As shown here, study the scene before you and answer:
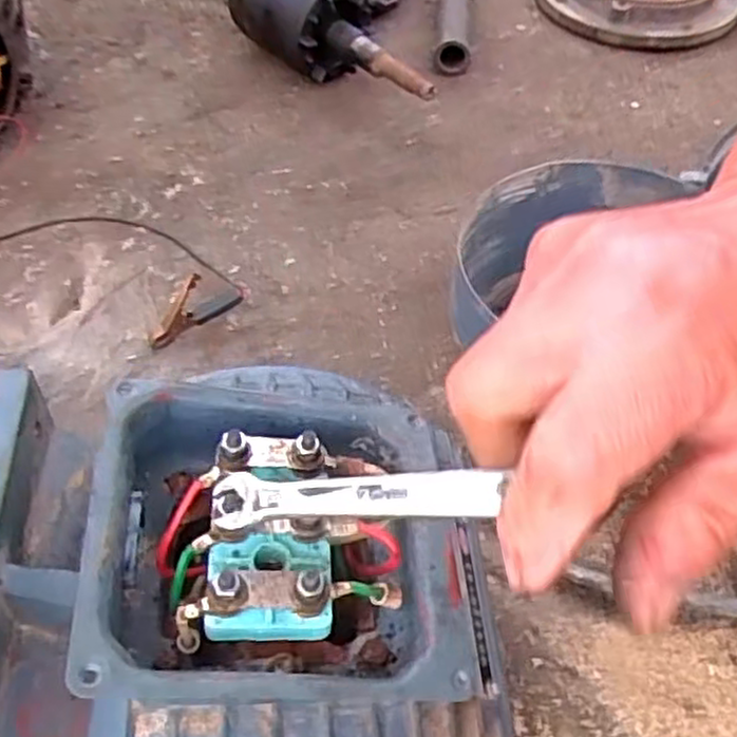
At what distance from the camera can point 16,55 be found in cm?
73.8

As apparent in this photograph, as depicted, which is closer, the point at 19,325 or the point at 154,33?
the point at 19,325

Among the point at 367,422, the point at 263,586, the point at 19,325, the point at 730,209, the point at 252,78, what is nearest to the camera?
the point at 730,209

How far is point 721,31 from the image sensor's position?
0.95 metres

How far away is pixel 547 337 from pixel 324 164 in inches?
25.17

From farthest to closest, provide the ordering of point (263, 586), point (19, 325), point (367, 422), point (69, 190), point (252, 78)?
point (252, 78)
point (69, 190)
point (19, 325)
point (367, 422)
point (263, 586)

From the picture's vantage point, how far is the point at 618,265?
0.19 meters

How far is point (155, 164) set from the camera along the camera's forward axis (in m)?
0.79

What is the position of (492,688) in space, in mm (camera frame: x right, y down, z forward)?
(47, 122, 300)

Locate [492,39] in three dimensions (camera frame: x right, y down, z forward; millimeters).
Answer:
(148, -393, 953)

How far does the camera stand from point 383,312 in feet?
2.16

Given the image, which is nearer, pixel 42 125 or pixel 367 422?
pixel 367 422

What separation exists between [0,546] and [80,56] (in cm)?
81.8

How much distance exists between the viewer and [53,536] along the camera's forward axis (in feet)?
1.05

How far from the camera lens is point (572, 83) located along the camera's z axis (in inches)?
35.04

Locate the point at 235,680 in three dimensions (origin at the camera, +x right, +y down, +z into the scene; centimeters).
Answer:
(-3.7, 8.8, 21.9)

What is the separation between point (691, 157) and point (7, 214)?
672 millimetres

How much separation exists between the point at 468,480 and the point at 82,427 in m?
0.45

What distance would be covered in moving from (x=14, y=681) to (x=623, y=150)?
0.72 metres

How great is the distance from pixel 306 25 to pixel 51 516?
66.6 centimetres

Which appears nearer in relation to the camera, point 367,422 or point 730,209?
point 730,209

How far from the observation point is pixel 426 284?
68.1 centimetres

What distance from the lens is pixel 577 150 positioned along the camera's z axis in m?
0.80
